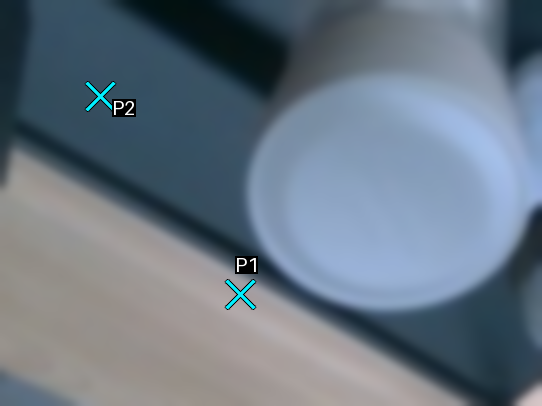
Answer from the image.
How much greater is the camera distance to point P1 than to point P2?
6.0 cm

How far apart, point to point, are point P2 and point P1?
10.9 cm

